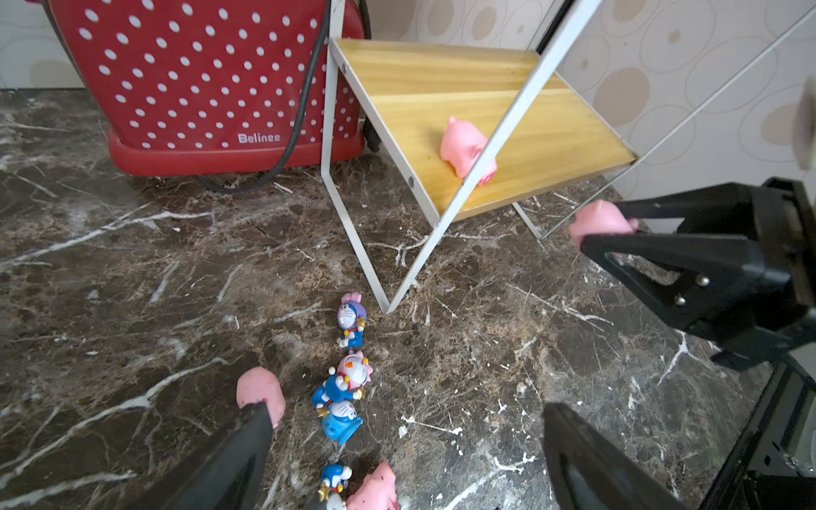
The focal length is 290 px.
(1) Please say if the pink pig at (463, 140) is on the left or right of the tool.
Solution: right
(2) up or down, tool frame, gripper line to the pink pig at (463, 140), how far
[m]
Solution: up 0.064 m
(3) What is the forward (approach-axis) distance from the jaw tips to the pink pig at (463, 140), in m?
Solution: 0.149 m
